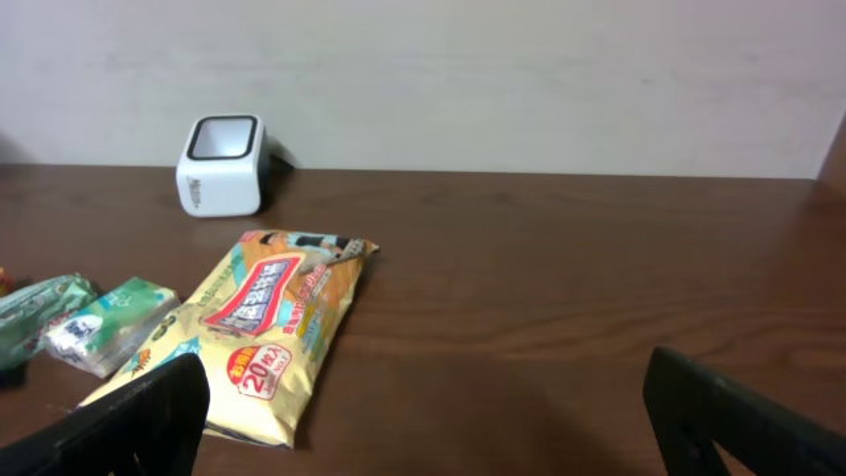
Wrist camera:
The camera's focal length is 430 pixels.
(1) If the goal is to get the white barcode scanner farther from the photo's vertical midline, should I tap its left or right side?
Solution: right
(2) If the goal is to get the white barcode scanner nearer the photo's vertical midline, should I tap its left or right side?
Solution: left
